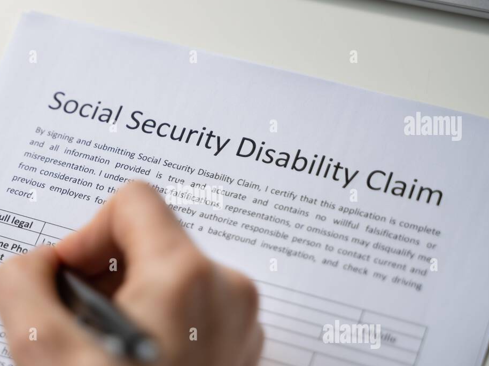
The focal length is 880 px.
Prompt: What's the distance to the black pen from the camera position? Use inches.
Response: 10.7 inches.

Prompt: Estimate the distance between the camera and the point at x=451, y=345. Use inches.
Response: 13.6 inches.

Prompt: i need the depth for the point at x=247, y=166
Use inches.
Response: 15.1 inches.

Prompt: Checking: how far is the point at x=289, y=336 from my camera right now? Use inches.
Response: 13.8 inches.

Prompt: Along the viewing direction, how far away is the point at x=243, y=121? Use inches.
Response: 15.5 inches.

